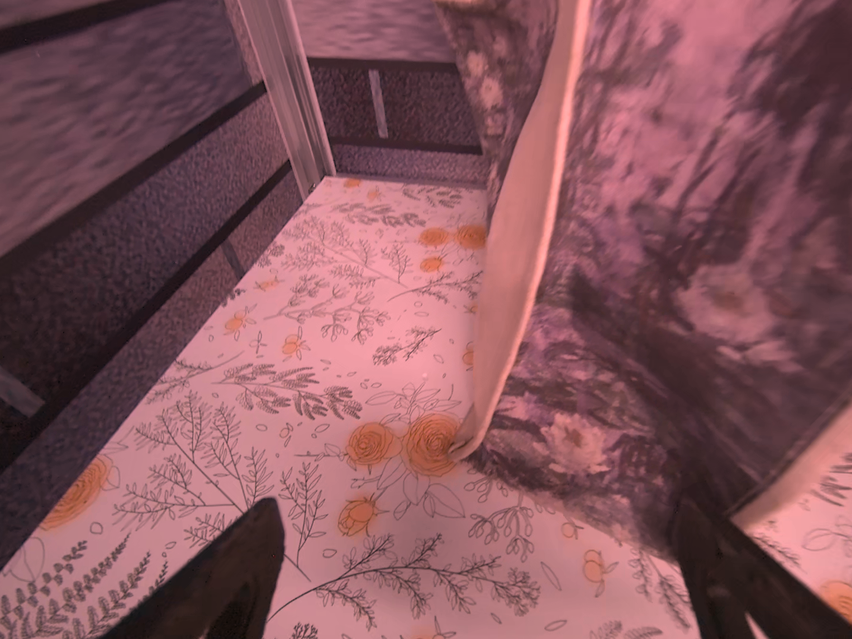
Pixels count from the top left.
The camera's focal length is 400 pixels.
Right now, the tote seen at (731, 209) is twelve centimetres from the gripper tips.
